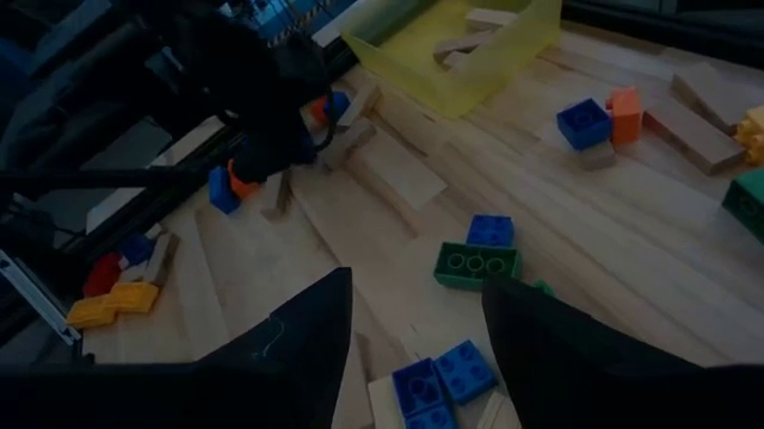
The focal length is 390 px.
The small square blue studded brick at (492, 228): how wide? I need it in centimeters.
roughly 3.7cm
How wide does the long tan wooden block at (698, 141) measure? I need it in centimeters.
roughly 3.0cm
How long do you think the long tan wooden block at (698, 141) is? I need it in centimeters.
roughly 7.7cm
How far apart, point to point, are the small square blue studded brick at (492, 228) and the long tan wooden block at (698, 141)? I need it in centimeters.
roughly 17.2cm
